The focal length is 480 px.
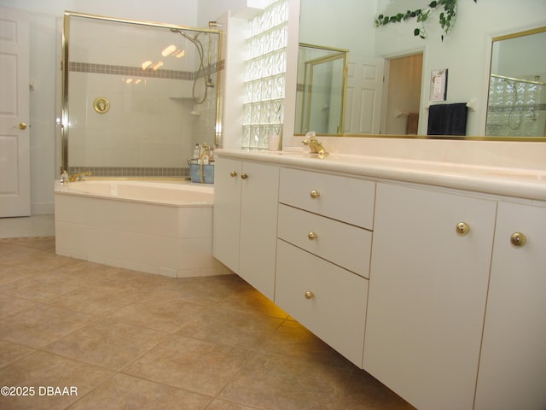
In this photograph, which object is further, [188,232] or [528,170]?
[188,232]

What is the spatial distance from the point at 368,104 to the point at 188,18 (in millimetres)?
3011

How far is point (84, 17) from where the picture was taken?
3.72m

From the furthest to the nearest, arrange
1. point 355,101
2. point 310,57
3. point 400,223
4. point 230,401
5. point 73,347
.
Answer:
point 310,57, point 355,101, point 73,347, point 230,401, point 400,223

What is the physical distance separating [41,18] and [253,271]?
3.41m

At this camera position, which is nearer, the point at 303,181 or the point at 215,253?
the point at 303,181

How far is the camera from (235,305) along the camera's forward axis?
2.38 meters

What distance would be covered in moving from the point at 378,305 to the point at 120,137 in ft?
10.3

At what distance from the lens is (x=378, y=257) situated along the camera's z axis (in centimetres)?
136

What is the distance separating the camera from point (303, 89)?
272 cm

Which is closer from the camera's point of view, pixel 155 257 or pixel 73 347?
pixel 73 347

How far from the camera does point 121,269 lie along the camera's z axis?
9.57 ft

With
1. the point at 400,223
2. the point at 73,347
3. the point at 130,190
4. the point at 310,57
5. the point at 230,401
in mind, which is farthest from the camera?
the point at 130,190

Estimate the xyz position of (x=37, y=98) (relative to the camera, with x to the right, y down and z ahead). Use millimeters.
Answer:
(-2116, -956, 4277)

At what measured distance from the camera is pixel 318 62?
2553mm

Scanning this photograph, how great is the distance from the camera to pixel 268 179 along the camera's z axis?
6.64 ft

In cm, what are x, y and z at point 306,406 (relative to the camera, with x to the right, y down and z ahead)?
(11, 64, 151)

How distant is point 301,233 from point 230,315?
704 millimetres

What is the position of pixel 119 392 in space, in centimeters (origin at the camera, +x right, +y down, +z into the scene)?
(-50, 61, 154)

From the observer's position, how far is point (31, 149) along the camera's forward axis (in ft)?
14.2

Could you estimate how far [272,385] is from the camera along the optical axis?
163 cm

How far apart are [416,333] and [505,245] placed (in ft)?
1.15

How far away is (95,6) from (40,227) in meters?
2.03
